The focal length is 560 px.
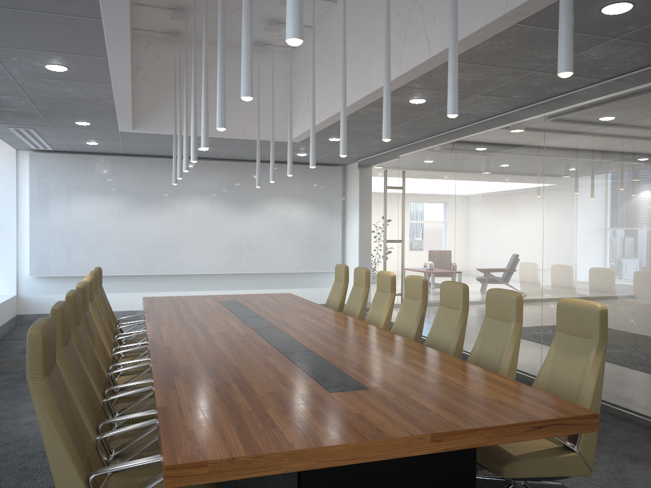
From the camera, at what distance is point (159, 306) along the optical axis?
292 inches

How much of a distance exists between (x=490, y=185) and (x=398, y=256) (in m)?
3.10

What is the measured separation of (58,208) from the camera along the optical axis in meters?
11.3

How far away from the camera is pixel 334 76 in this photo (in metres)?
7.64

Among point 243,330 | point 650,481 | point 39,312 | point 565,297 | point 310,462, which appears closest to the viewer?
point 310,462

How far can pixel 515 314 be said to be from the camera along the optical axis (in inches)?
183

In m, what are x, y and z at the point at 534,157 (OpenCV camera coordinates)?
(2.62, -1.08, 7.04)

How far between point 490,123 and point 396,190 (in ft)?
10.2

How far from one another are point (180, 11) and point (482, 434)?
706 cm

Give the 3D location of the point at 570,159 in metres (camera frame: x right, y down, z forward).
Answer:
(2.81, -0.97, 6.47)

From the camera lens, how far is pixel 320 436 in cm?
272

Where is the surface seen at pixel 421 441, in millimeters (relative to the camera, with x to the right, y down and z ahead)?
(469, 961, 2746)

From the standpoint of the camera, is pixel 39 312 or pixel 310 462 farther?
pixel 39 312

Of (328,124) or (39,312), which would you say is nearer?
(328,124)

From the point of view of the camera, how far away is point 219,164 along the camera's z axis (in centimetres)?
1235

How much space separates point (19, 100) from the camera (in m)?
7.03

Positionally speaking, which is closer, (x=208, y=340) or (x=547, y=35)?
(x=547, y=35)

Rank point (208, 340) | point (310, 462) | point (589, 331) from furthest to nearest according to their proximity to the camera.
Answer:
point (208, 340), point (589, 331), point (310, 462)

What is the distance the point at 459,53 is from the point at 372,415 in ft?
11.2

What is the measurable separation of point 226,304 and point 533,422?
212 inches

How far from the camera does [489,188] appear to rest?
26.1 ft

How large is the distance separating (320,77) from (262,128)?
175 cm

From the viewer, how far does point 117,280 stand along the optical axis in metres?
11.9
